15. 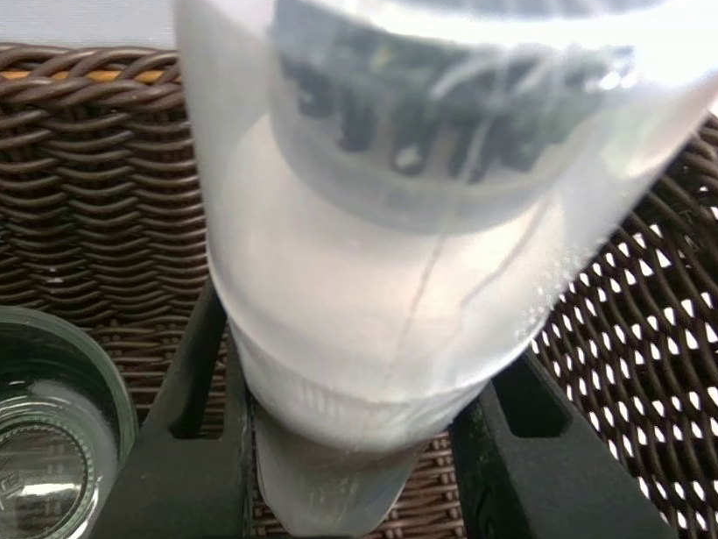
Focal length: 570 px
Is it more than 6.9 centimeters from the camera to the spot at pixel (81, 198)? yes
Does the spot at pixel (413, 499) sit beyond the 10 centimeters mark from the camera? yes
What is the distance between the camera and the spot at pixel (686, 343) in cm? 16.8
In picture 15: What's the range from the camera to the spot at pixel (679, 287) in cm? 17.1
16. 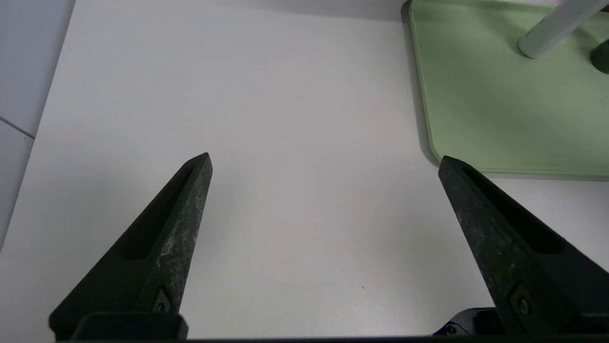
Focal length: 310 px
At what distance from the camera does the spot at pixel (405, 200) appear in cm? 33.7
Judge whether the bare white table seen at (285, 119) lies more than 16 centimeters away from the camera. yes
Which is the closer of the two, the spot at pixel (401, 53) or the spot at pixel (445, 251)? spot at pixel (445, 251)
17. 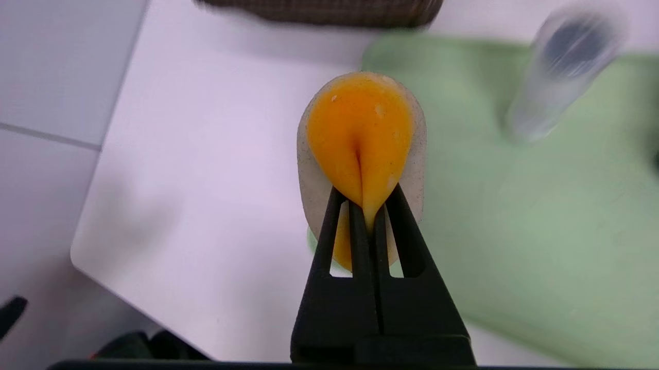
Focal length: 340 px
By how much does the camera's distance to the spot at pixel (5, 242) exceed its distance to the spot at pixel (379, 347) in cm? 41.4
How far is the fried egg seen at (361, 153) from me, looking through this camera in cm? 9.6
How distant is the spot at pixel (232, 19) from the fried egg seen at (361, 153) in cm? 47.5
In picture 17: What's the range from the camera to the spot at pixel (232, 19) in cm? 48.1
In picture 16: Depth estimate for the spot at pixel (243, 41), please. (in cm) 38.0
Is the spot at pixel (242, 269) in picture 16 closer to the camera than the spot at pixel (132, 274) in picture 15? no
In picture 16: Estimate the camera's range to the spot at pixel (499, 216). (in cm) 9.2
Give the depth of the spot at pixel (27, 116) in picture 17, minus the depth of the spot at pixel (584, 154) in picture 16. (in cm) 7.5
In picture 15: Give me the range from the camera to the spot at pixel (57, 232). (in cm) 16.0
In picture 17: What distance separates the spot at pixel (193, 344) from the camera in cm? 43.1
